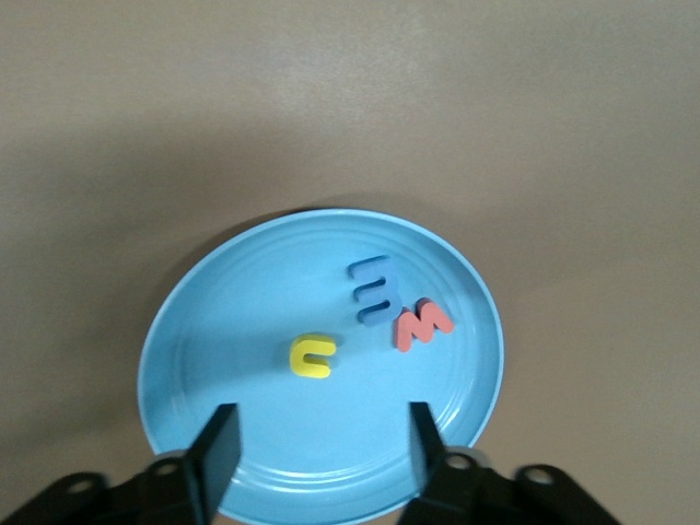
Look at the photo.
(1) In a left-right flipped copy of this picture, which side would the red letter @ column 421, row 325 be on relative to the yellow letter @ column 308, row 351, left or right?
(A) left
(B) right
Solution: A
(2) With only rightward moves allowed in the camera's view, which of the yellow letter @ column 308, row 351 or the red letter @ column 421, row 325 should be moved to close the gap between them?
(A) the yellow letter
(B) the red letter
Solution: A
